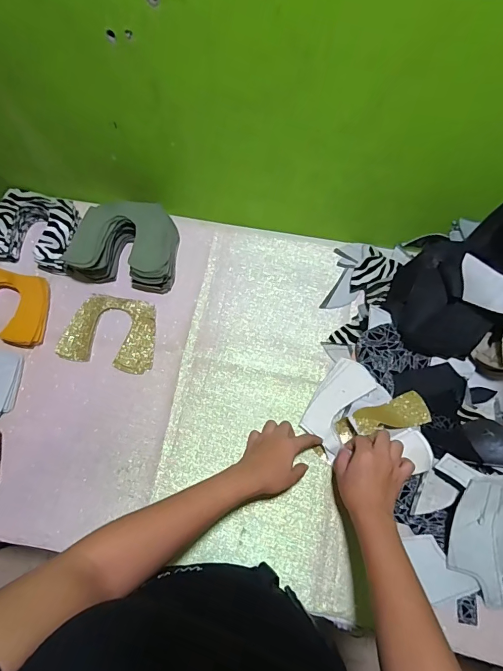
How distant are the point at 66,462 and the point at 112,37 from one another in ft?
1.878

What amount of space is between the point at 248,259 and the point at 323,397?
0.956 feet

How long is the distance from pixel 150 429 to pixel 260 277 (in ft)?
1.083

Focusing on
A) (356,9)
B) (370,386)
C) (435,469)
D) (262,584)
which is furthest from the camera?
(370,386)

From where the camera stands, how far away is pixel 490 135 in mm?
580

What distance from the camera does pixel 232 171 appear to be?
667mm

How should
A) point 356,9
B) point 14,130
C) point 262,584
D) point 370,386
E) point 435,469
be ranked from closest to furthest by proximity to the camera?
1. point 262,584
2. point 356,9
3. point 435,469
4. point 370,386
5. point 14,130

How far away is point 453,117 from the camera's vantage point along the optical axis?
56.5 centimetres

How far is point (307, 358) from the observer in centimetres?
64.9

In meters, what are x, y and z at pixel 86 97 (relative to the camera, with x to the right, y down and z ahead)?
(-0.244, -0.343, 0.595)

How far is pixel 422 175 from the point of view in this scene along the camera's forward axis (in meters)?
0.642

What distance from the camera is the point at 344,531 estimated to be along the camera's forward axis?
533 mm

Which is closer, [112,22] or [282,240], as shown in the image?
[112,22]

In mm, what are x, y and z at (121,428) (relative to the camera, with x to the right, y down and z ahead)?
(-204, 148, 585)

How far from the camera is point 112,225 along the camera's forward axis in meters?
0.675

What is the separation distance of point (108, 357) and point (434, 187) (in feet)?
1.912

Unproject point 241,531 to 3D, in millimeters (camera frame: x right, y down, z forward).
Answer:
(-14, 278, 525)

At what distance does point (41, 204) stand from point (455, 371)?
0.755 meters

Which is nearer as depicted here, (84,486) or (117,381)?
(84,486)

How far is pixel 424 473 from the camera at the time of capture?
21.22 inches

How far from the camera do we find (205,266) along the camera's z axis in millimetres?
722

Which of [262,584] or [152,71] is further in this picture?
[152,71]

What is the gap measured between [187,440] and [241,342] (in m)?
0.185
